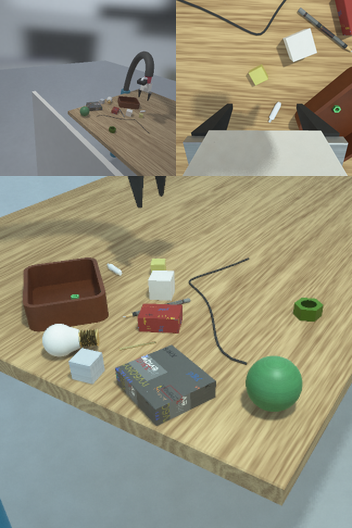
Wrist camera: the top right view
1. What planar nudge makes the fingers point straight at the pencil at <323, 29>? I need it in mm. Leave out the unit. Positive means right and down.
98, -73
2. Relative to the gripper, is the block at <258, 75> on the left? (yes/no)
yes
3. Looking at this frame, how far are the fingertips from the plug at <274, 111>? I need it in mm. Leave out the unit.
154
4. How do I reposition the tool tip sideways and up or down so it's aimed at the nut at <337, 110>? I need it in mm. Leave out the unit. Count right and down as positive.
147, 78
5. The block at <258, 75> — how far ahead of the fingertips along the approach axis? I need it in mm. Leave out the unit.
115
6. Please tell me the depth of the pencil at <323, 29> as seen from the camera. I need it in mm. Leave out the unit.
234
7. Along the direction of approach, how far does the nut at <337, 110> lie ahead of the tips? I need it in mm. Leave out the unit.
132
